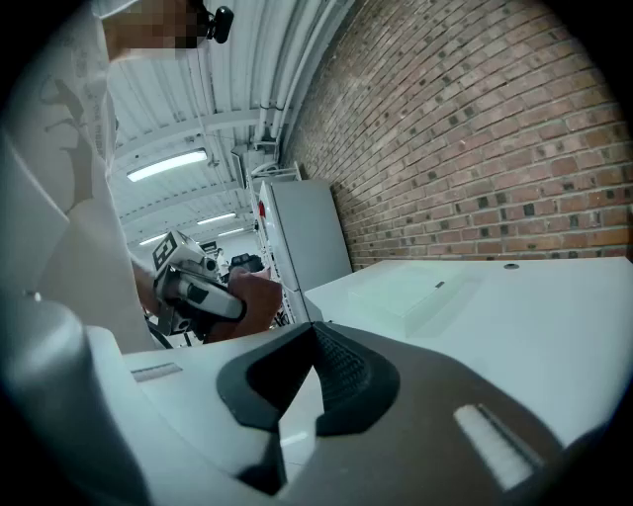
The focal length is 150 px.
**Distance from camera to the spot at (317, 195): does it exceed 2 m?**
Nope.

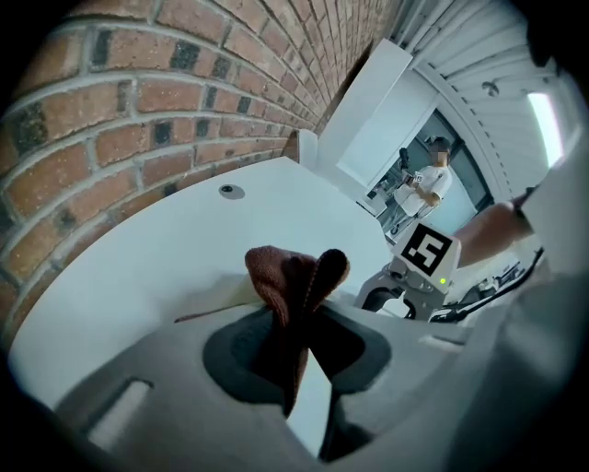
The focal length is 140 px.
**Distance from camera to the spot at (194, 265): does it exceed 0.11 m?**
Yep.

